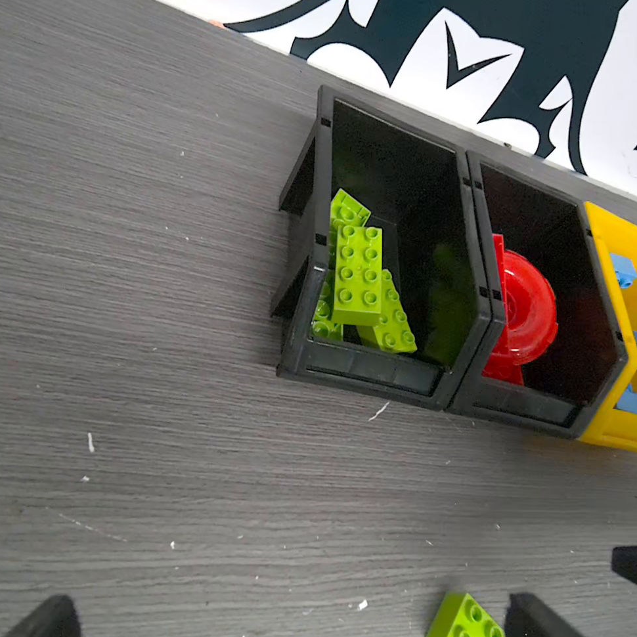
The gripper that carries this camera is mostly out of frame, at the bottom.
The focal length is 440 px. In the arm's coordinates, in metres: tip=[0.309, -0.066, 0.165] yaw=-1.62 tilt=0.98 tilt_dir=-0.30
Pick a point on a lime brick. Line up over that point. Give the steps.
Lime brick: at (360, 242)
Going straight down, the gripper lands at: (176, 619)
Offset right in the image ≈ 0.092 m
Offset up in the image ≈ 0.209 m
Image right, in the arm's axes = (cos(yaw), sin(yaw)) = (cos(-1.62), sin(-1.62)) = (-0.049, -0.999)
Image up, in the arm's axes = (-sin(yaw), cos(yaw)) = (0.999, -0.049)
Move = offset right * image right + offset up * image up = 0.092 * (-0.049, -0.999) + 0.209 * (0.999, -0.049) = (0.204, -0.102) m
Goal = tip + move = (0.309, -0.066) + (0.204, -0.102) = (0.513, -0.168) m
Distance to move = sqrt(0.204^2 + (-0.102)^2) = 0.228 m
Lined up before moving (within 0.02 m)? 0.228 >= 0.02, so no
